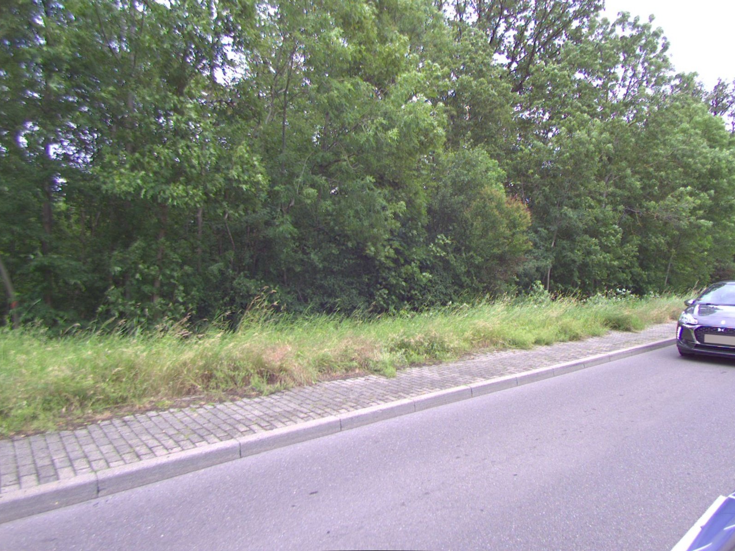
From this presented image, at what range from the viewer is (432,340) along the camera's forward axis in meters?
7.46

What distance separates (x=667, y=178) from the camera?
77.8 ft

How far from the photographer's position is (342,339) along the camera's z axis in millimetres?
6464

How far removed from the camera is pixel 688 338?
27.8 ft

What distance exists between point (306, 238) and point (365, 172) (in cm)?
303

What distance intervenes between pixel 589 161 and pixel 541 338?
12772mm

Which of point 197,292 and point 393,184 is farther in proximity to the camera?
point 393,184

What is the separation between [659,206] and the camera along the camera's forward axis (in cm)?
2084

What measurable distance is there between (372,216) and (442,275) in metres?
5.02

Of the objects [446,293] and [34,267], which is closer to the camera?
[34,267]

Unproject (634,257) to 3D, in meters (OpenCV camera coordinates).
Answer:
(12.40, -0.81, 20.89)

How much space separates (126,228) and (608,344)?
1110 centimetres

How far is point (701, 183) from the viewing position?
23487 mm

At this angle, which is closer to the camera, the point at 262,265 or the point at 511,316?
the point at 511,316

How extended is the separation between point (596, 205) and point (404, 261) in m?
11.6

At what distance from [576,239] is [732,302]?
46.3ft

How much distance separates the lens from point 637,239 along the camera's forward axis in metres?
21.3

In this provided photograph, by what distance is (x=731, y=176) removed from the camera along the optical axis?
2318 cm

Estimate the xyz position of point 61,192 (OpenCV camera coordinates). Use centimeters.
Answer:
(-666, -174, 1008)

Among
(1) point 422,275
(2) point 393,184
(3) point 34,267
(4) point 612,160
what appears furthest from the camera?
(4) point 612,160

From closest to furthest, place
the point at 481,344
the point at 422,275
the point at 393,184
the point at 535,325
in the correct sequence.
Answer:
1. the point at 481,344
2. the point at 535,325
3. the point at 393,184
4. the point at 422,275

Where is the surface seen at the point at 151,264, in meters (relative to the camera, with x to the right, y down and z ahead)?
(-4.86, -0.25, 10.37)

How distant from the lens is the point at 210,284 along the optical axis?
39.1 ft
